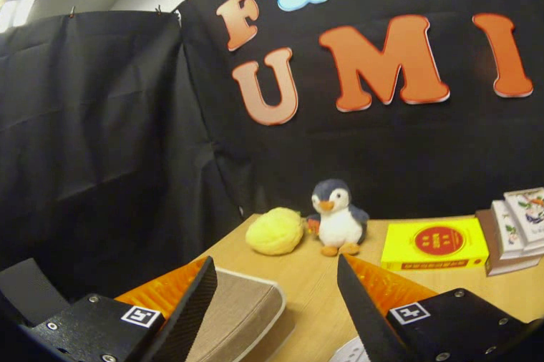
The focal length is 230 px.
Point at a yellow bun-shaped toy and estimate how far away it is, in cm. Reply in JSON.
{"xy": [276, 230], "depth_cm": 59.9}
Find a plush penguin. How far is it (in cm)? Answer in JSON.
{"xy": [340, 222], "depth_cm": 55.7}
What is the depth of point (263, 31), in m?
0.79
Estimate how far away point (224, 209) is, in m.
1.12
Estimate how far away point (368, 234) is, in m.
0.59
